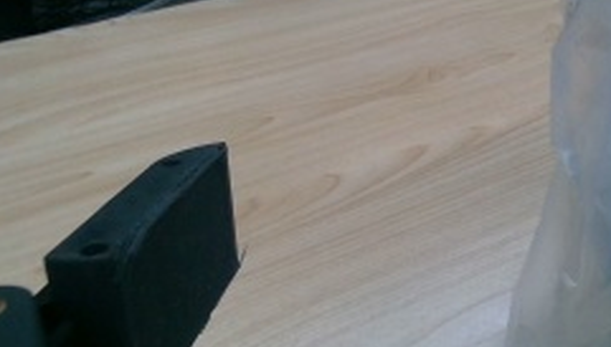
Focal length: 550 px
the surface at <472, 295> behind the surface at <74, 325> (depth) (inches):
6
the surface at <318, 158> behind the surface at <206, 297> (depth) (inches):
8
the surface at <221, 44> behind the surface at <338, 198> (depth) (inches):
5
